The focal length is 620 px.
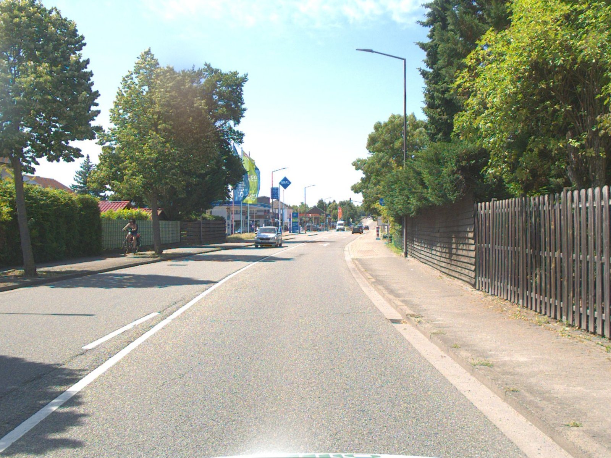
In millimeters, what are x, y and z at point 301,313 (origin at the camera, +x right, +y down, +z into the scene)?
(-67, 1397, 10732)

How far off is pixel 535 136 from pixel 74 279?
39.0 feet

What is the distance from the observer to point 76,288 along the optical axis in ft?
46.3

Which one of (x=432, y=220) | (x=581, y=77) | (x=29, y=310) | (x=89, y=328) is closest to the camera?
(x=89, y=328)

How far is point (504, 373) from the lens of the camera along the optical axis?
19.7 feet

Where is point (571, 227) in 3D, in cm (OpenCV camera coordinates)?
(378, -2, 882)

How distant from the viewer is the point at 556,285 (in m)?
9.35

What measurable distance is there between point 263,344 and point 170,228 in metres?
34.7

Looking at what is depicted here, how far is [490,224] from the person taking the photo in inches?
507

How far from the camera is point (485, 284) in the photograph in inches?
518

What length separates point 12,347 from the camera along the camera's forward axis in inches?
286

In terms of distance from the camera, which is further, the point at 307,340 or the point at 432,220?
the point at 432,220

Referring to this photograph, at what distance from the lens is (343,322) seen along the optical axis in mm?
9899

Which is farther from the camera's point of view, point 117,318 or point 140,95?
point 140,95

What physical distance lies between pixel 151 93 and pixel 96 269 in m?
12.1

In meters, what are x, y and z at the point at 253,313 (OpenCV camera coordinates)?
(-0.89, 1.38, 10.59)

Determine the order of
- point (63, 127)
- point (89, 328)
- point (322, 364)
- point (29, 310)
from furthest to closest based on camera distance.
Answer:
point (63, 127), point (29, 310), point (89, 328), point (322, 364)

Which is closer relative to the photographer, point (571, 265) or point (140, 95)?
point (571, 265)

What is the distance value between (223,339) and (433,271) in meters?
12.1

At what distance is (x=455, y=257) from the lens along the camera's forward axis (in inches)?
642

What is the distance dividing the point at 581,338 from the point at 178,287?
9.38 metres

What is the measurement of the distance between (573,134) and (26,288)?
11.7 meters

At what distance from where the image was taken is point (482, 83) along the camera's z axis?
10.1m
